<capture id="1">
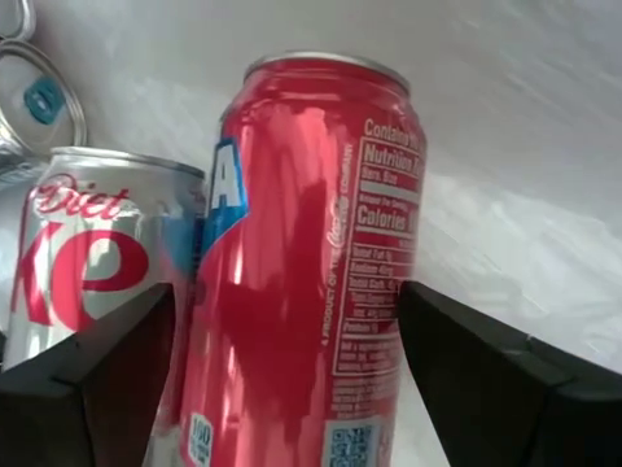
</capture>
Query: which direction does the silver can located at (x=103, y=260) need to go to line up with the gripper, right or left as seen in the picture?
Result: Right
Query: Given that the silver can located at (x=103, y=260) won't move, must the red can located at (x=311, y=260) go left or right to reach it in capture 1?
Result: Left
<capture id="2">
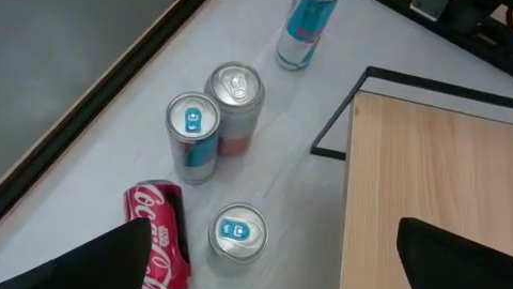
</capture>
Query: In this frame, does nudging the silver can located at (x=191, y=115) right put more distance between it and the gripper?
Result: No
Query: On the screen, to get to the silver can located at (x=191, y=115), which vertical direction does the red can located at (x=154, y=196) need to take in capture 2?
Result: Up
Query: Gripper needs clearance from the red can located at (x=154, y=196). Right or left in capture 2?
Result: Right
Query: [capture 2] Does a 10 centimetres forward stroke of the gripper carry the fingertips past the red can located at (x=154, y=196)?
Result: No
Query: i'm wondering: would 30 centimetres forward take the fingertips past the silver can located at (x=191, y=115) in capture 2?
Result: Yes
